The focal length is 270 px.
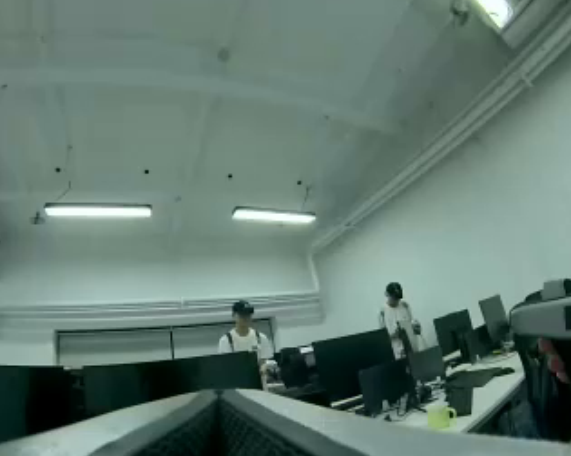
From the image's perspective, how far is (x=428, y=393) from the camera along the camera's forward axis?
4.585ft

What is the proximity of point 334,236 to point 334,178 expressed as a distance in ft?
3.110

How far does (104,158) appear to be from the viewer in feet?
8.739

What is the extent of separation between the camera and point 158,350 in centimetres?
365.6

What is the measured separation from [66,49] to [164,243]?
9.918 ft

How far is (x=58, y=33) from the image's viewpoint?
145.6 cm

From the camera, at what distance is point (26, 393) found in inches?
22.05

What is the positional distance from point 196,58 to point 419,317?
3812 millimetres

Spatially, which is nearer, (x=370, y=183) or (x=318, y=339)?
(x=370, y=183)

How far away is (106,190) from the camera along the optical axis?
115.30 inches

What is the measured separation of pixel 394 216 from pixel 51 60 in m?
4.280

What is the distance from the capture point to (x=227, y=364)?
0.927 m

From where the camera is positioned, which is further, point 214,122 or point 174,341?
point 174,341

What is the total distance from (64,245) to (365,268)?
4.662 meters

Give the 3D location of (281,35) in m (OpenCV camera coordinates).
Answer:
(0.043, -1.690, 2.216)

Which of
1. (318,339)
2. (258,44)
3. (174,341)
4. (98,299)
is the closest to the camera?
(258,44)

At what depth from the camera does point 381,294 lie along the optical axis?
396.9cm

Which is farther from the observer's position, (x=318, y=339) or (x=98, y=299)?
(x=318, y=339)

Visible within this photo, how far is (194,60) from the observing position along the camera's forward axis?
2.159 meters

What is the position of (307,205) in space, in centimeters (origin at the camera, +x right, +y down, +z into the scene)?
(36.7, -37.8, 468.6)

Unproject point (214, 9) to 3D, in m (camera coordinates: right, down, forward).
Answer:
(-0.452, -1.738, 1.841)

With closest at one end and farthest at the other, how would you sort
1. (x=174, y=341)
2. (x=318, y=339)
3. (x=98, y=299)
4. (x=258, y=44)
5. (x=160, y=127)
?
(x=258, y=44) → (x=160, y=127) → (x=98, y=299) → (x=174, y=341) → (x=318, y=339)

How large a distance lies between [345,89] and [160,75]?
1.901 m
